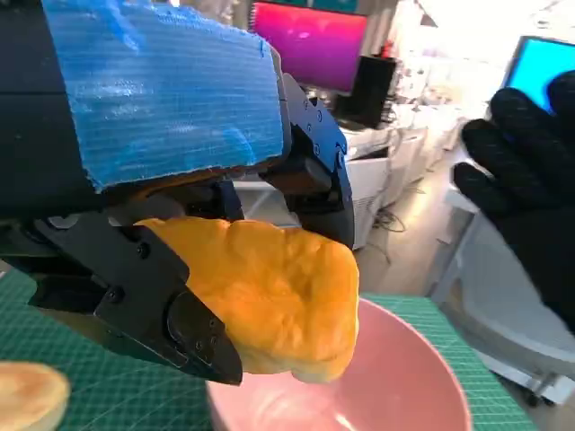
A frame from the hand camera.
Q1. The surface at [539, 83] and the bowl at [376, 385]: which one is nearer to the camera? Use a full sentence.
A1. Of the bowl at [376, 385] and the surface at [539, 83], the one nearer the lens is the bowl at [376, 385].

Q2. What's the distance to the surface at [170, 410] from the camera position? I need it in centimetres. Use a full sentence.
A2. The z-distance from the camera to the surface at [170, 410] is 29.5 centimetres.

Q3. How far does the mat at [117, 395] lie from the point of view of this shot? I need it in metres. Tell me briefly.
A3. The mat at [117, 395] is at a depth of 0.298 metres.

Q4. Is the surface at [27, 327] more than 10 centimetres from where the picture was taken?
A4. yes

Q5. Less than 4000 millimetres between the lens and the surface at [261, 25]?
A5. yes

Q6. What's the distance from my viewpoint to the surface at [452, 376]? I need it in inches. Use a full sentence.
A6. In this image, the depth of the surface at [452, 376] is roughly 11.5 inches.

